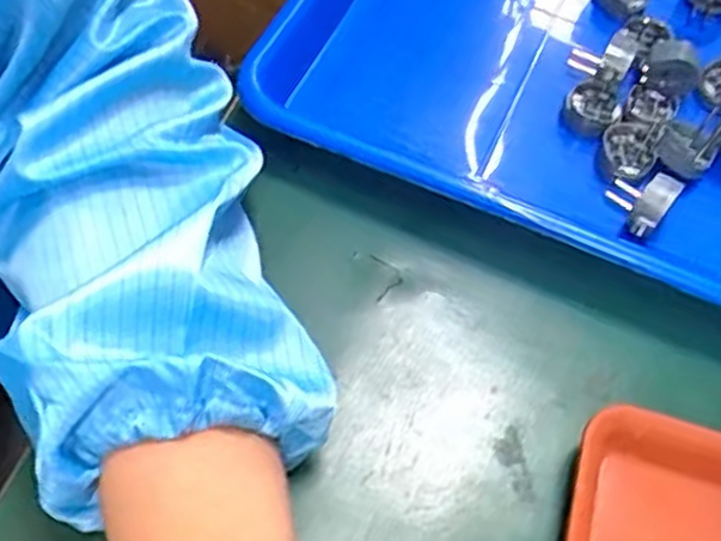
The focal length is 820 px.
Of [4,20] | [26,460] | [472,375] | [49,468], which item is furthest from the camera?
[472,375]

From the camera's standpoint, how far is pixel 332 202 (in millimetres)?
392

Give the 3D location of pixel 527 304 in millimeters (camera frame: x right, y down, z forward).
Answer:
(76, 15, 371)

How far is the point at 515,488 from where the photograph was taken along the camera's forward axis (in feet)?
1.06

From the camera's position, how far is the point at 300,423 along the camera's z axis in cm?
28.6

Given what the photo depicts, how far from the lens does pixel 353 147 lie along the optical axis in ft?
1.20

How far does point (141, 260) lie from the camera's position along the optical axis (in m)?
0.27

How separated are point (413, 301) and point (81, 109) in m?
0.16

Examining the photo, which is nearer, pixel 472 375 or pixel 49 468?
pixel 49 468

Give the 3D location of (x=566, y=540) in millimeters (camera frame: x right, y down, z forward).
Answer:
(78, 103, 313)

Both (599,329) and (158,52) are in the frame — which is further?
(599,329)

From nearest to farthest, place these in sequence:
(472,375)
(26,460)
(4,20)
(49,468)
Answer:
(49,468) < (4,20) < (26,460) < (472,375)

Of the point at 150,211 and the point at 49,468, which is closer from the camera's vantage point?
the point at 49,468

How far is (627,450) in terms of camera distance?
12.78 inches

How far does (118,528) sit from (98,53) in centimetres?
17.0

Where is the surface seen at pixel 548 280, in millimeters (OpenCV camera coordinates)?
(85, 5, 372)

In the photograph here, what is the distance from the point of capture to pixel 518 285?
1.234ft

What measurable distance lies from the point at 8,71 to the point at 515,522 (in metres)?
0.25

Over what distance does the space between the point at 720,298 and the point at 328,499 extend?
18.4 centimetres

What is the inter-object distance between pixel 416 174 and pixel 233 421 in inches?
5.67

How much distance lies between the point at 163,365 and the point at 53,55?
13.1 centimetres

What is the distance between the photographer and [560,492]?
324 mm

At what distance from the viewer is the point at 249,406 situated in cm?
27.3
